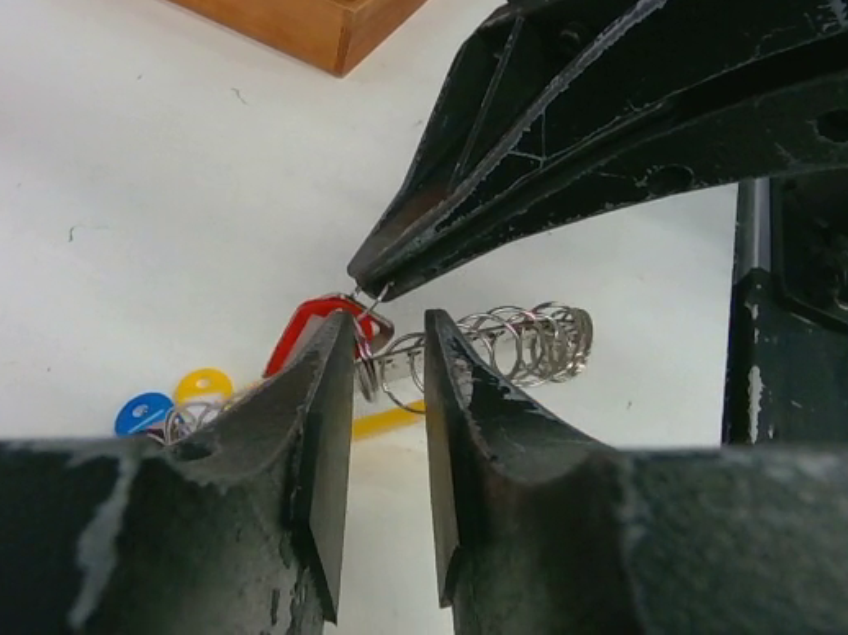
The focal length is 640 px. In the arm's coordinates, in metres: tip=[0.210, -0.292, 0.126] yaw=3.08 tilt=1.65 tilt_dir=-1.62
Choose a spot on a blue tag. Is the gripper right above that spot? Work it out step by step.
Blue tag: at (149, 406)
Spot straight below the gripper: (337, 513)
Offset right in the picture ≈ -0.073 m
Offset up in the picture ≈ 0.033 m
Picture right, in the arm's axes = (cos(yaw), sin(yaw)) = (cos(3.08), sin(3.08)) = (-0.998, 0.062)
Picture up, in the arm's axes = (-sin(yaw), cos(yaw)) = (-0.062, -0.998)
Move = offset right × picture right + offset up × picture up = -0.073 × (-0.998, 0.062) + 0.033 × (-0.062, -0.998) = (0.071, -0.037) m
Target = tip + move = (0.210, -0.292) + (0.071, -0.037) = (0.281, -0.329) m
Distance to move = √(0.071² + (-0.037)²) = 0.080 m
Lined up (within 0.02 m)? 0.080 ≥ 0.02, so no
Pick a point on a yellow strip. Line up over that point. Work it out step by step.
Yellow strip: at (372, 426)
Spot straight below the gripper: (337, 513)
Offset right in the picture ≈ 0.013 m
Offset up in the picture ≈ 0.036 m
Picture right, in the arm's axes = (cos(yaw), sin(yaw)) = (cos(3.08), sin(3.08)) = (-0.998, 0.062)
Picture up, in the arm's axes = (-sin(yaw), cos(yaw)) = (-0.062, -0.998)
Move = offset right × picture right + offset up × picture up = 0.013 × (-0.998, 0.062) + 0.036 × (-0.062, -0.998) = (-0.015, -0.035) m
Target = tip + move = (0.210, -0.292) + (-0.015, -0.035) = (0.195, -0.327) m
Distance to move = √((-0.015)² + (-0.035)²) = 0.038 m
Lined up before moving (within 0.02 m)? 0.038 ≥ 0.02, so no
